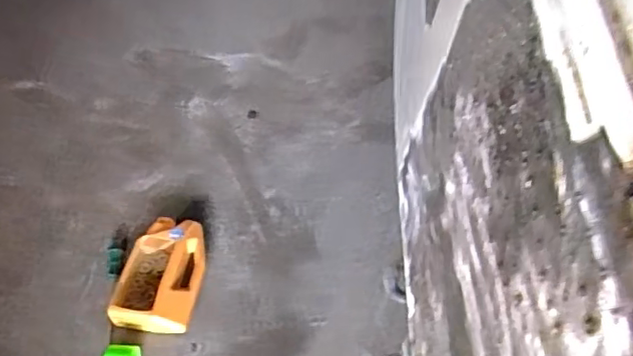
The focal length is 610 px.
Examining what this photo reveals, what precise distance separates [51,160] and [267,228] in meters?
0.610

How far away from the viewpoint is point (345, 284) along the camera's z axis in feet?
4.234

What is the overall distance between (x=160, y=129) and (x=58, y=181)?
0.278 metres

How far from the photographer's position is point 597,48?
0.526 ft

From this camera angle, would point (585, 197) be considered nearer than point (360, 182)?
Yes

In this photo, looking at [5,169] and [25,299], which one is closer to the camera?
[25,299]

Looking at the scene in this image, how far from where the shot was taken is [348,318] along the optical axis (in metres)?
1.241

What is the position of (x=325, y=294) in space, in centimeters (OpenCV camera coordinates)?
(1.8, 24.7, 128.3)

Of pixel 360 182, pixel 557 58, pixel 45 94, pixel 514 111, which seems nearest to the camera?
pixel 557 58

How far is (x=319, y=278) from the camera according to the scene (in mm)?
1306

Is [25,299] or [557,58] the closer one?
[557,58]

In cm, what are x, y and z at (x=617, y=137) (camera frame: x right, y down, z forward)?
(7.2, -1.0, 14.4)

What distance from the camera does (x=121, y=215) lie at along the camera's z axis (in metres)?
1.430

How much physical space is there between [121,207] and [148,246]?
167 mm

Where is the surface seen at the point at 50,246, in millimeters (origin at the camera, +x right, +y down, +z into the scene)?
(-597, 154, 1360)

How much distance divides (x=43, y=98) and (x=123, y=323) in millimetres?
764

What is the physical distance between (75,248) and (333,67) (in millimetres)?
819

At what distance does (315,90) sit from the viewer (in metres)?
1.641

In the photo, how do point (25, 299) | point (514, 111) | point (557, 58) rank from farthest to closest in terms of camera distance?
point (25, 299)
point (514, 111)
point (557, 58)

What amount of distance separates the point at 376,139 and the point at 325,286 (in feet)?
1.473

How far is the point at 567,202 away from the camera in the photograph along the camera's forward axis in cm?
15.5

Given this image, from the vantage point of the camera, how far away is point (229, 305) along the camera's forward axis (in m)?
1.285

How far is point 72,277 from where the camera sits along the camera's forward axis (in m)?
1.320
